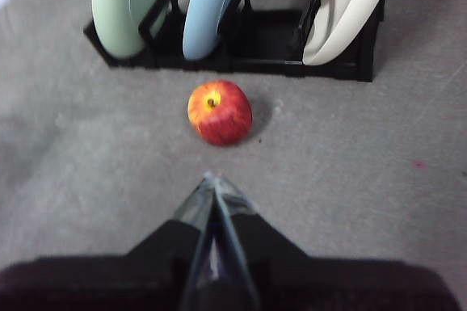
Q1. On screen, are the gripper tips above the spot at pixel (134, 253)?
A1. Yes

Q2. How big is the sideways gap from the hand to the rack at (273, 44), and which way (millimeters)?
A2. 82mm right

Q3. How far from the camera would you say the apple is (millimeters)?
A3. About 386mm

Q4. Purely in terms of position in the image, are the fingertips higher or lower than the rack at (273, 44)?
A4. Lower

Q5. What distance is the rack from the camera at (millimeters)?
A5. About 504mm

